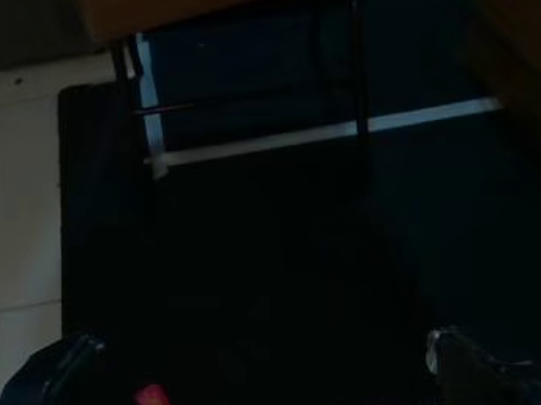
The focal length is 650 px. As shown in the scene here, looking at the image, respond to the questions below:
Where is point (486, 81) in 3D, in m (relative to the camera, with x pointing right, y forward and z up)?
(0.398, 1.254, 0.222)

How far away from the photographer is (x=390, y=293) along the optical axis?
3.198 feet

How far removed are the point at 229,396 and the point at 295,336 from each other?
0.133m

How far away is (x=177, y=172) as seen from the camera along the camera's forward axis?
1.193 metres

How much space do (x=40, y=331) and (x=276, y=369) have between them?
1.235ft

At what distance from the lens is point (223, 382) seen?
0.895 meters

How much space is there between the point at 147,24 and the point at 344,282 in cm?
47.1

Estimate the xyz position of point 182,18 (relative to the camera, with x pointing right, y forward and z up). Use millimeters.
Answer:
(-109, 814, 225)

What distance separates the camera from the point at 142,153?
1.183m

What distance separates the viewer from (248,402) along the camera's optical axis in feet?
2.861

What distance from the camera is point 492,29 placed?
1180 millimetres

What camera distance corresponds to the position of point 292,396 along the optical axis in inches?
34.40

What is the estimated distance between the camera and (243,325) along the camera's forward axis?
3.137 ft

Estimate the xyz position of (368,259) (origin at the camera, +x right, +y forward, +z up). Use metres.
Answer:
(0.153, 1.023, -0.091)

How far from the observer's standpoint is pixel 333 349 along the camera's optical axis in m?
0.919
